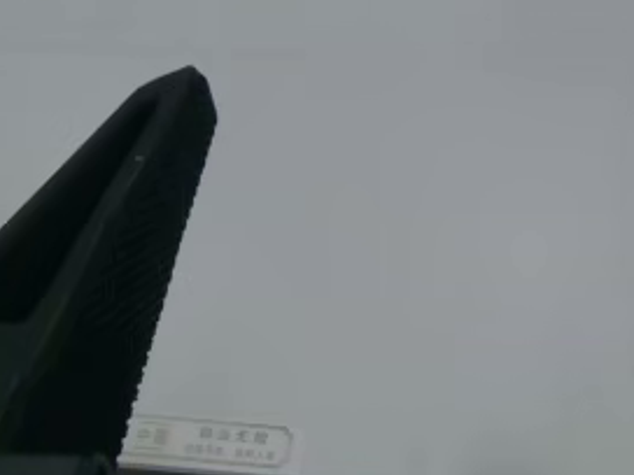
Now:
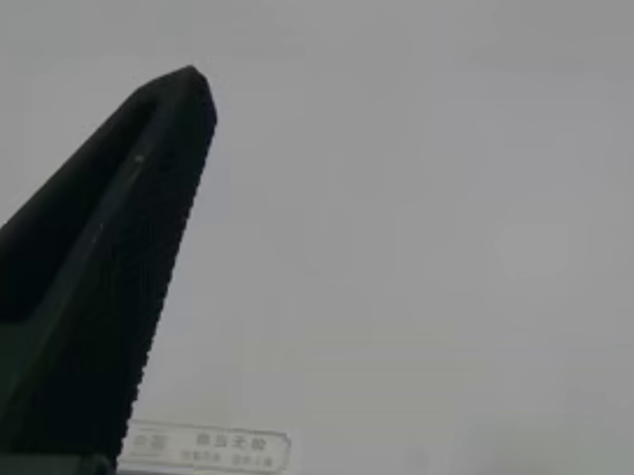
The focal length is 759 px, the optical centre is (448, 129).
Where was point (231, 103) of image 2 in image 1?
[229, 102]
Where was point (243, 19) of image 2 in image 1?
[244, 20]
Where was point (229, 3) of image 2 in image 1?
[230, 4]
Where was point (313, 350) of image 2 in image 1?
[314, 346]
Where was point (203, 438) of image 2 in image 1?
[206, 432]
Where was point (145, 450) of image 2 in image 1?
[148, 443]
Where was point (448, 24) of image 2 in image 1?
[447, 26]
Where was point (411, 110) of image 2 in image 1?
[410, 110]
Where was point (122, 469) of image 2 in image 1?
[126, 463]
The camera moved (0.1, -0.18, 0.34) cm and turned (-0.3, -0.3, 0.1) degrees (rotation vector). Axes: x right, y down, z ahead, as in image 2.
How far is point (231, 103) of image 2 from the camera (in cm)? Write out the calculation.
In image 1: (229, 102)
Lens distortion: small
Without the rotation = (229, 102) rotated by (0.3, 0.3, -0.1) degrees = (233, 98)
Shift in y = 98 - 103 = -5 px, too small to triangulate
Depth by eye ≈ 31.7 cm
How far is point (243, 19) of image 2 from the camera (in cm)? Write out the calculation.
In image 1: (244, 20)
Lens distortion: small
Without the rotation = (244, 20) rotated by (0.3, 0.3, -0.1) degrees = (248, 16)
Shift in x = 248 - 243 = 5 px, too small to triangulate
Depth by eye ≈ 35.8 cm
